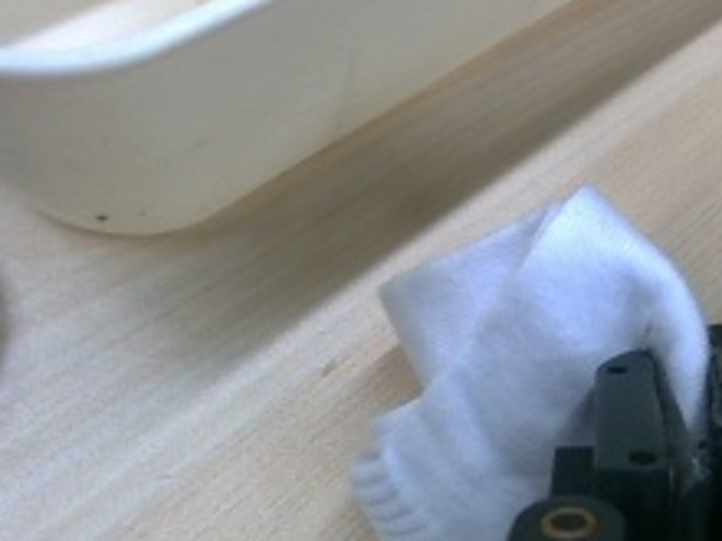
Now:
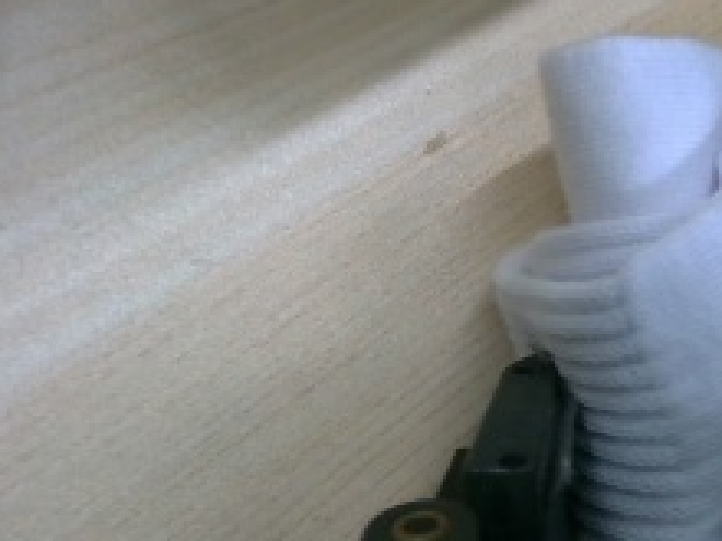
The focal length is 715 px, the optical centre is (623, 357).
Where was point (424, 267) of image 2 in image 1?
[326, 457]
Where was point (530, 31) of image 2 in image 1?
[396, 275]
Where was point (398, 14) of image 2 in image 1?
[298, 281]
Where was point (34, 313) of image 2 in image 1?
[52, 528]
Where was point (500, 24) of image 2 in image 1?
[373, 274]
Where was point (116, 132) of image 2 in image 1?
[104, 397]
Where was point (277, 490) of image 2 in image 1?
out of view
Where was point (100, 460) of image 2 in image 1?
out of view
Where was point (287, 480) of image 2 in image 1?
out of view
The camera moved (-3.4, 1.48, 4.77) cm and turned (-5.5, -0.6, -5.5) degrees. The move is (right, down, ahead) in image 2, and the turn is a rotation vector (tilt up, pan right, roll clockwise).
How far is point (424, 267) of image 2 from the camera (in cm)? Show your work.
Same point in image 1: (326, 457)
Lens distortion: small
With the camera's turn undone = (326, 457) rotated by (5.5, 0.6, 5.5) degrees = (332, 359)
Parallax in x = 332 - 424 = -92 px
Pixels from centre = 332 - 623 = -291 px
Depth = (focal length * move right - pixels from centre * move ahead) / parallax = (715 * (-3.4) - (-291) * 4.77) / (-92) = (-2431 - (-1388.07)) / (-92) = -1042.93 / (-92) = 11.3 cm
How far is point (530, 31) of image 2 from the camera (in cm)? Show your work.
Same point in image 1: (396, 275)
Lens distortion: small
With the camera's turn undone = (396, 275) rotated by (5.5, 0.6, 5.5) degrees = (413, 183)
Parallax in y = 183 - 31 = 152 px
Pixels from centre = 183 - 357 = -174 px
Depth = (focal length * move down - pixels from centre * move ahead) / parallax = (715 * 1.48 - (-174) * 4.77) / 152 = (1058.2 - (-829.98)) / 152 = 1888.18 / 152 = 12.4 cm
